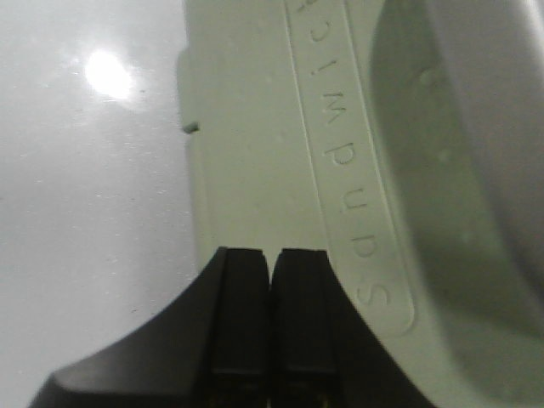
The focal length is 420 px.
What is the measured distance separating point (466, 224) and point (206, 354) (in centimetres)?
8.5

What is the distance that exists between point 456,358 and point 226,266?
0.245ft

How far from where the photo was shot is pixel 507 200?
10.6cm

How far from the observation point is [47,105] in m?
0.281

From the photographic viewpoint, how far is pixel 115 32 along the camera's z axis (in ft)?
1.008

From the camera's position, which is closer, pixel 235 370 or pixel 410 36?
pixel 235 370

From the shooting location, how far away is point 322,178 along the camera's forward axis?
158 mm

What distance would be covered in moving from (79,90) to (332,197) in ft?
0.711

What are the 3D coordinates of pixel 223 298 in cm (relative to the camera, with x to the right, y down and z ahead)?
(-1.1, 2.5, 9.0)

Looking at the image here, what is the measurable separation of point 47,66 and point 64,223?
109 millimetres

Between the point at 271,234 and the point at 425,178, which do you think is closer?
the point at 425,178

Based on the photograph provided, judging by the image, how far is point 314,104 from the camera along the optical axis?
0.162 metres

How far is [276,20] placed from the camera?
17.6 cm

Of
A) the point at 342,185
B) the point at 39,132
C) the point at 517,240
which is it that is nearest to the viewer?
the point at 517,240

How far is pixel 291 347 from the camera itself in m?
0.076

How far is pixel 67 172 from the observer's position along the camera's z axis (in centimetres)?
27.4

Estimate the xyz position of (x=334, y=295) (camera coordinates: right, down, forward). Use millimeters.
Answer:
(14, 24, 93)

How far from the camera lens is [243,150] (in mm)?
193

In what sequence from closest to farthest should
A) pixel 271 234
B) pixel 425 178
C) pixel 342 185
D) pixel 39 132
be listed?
pixel 425 178
pixel 342 185
pixel 271 234
pixel 39 132

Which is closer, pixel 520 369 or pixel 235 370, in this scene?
pixel 235 370

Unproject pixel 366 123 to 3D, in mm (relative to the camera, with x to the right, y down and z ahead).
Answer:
(33, -21, 145)
